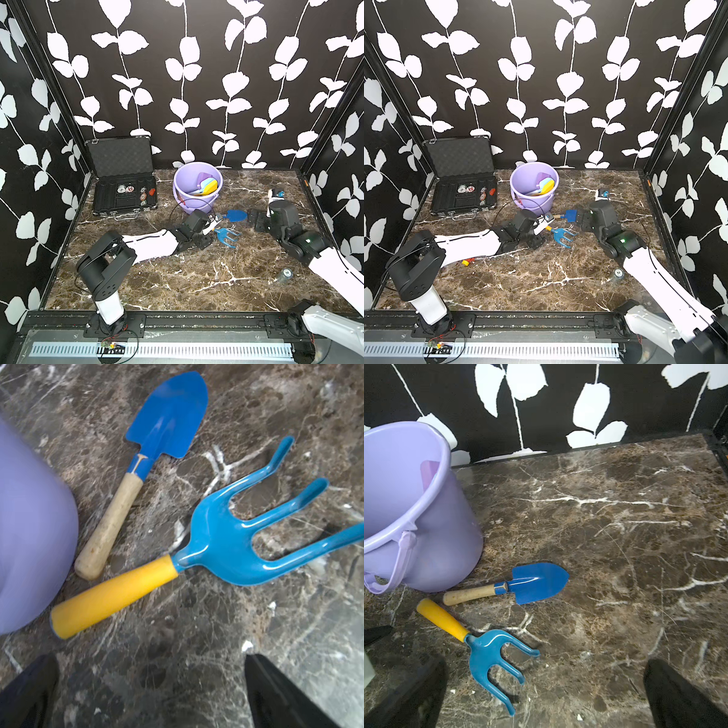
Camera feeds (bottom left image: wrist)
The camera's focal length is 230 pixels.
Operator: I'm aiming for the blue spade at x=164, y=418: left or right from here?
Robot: Looks like right.
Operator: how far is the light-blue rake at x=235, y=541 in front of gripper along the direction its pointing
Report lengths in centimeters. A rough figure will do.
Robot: Roughly 8 cm ahead of the tips.
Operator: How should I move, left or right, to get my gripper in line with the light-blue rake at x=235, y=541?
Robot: My answer: right.
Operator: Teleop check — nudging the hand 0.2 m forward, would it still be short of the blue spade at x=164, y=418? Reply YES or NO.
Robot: NO
